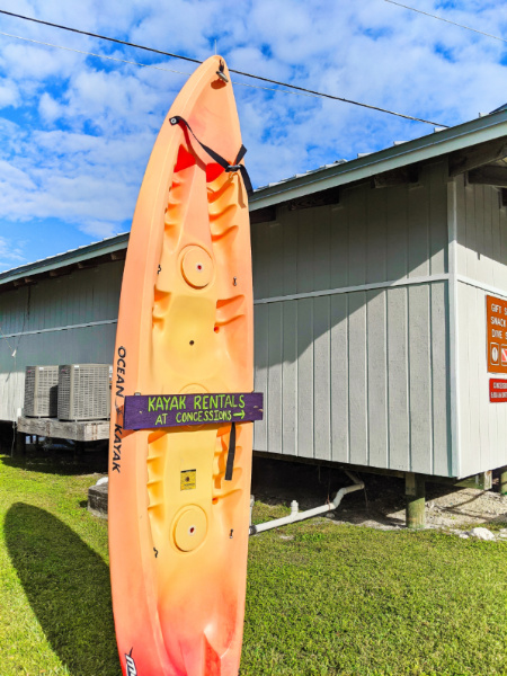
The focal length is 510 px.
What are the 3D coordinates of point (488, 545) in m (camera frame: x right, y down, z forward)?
(2.48, 2.19, 5.36)

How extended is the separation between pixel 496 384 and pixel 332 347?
7.09 ft

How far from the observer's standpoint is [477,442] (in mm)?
6098

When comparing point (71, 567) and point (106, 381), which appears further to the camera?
point (106, 381)

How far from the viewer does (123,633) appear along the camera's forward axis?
8.58 ft

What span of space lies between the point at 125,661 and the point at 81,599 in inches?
59.3

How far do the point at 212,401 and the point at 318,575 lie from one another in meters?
2.40

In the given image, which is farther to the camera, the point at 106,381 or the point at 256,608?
the point at 106,381

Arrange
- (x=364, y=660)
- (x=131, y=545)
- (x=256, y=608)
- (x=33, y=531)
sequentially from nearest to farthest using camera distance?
(x=131, y=545)
(x=364, y=660)
(x=256, y=608)
(x=33, y=531)

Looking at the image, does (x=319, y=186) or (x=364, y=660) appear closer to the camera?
(x=364, y=660)

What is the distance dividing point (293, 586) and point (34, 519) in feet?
11.0

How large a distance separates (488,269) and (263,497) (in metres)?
4.68

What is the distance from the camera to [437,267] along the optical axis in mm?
5906

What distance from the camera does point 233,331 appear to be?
140 inches

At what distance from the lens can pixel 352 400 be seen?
6621 millimetres

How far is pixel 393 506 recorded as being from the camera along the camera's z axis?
735cm

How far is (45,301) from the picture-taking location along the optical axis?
12.5 m

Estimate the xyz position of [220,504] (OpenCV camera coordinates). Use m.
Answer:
(-0.22, 1.11, 3.40)

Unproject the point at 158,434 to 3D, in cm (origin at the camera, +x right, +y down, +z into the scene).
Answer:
(-56, 57, 301)

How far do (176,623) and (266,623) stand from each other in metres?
0.97

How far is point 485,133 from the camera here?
15.9 feet

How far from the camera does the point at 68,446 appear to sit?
12.9m

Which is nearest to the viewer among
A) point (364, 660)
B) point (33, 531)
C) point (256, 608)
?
point (364, 660)
